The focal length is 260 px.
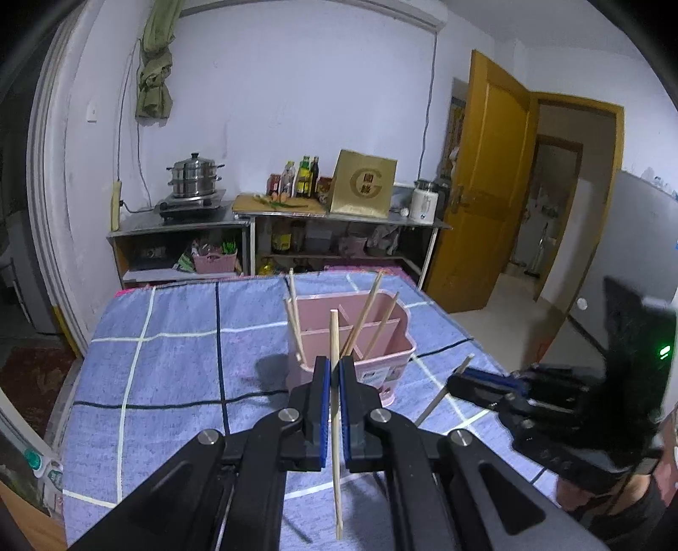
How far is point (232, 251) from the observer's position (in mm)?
1173

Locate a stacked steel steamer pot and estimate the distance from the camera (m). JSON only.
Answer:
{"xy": [194, 175], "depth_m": 1.020}

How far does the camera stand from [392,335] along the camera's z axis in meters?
0.351

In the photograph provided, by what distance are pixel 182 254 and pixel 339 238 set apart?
972 millimetres

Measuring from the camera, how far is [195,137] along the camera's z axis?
45.64 inches

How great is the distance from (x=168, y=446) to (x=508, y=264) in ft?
12.705

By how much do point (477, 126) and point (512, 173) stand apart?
519 millimetres

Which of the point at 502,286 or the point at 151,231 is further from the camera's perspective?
the point at 502,286

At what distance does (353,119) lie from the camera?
1359mm

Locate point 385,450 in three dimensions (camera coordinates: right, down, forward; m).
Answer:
(0.015, 0.047, 0.069)

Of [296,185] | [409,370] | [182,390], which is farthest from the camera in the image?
[296,185]

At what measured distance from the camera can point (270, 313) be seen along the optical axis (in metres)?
0.512

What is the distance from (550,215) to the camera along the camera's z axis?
9.453 feet

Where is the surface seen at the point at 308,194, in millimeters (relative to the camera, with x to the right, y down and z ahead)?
(-169, -618, 1486)

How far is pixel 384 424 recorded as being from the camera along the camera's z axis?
75 millimetres

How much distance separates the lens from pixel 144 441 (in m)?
0.230

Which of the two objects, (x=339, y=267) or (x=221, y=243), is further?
(x=339, y=267)

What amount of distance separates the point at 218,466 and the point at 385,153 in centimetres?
181.2
